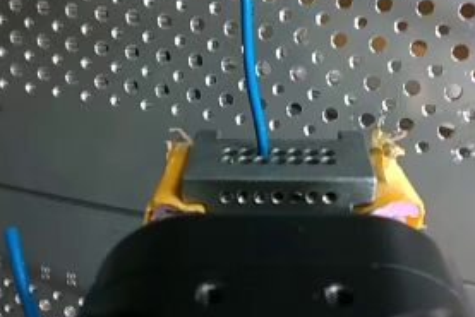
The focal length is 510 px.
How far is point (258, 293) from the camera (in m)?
0.073
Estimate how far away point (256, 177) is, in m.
0.117
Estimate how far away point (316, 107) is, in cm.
27.8
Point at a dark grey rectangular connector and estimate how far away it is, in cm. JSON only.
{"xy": [314, 177], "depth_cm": 11.7}
